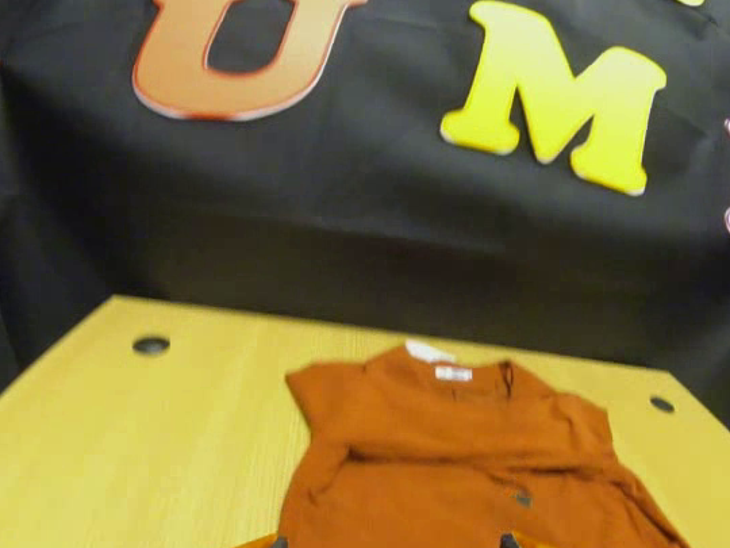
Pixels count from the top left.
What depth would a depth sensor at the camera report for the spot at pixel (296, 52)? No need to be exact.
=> about 21 inches
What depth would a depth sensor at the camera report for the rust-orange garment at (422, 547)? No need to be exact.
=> about 11 inches
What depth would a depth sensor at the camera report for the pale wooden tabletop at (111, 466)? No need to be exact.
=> about 12 inches
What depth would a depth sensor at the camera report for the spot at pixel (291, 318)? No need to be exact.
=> about 27 inches
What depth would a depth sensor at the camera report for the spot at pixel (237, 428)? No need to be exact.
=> about 16 inches
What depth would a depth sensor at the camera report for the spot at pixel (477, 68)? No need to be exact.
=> about 21 inches
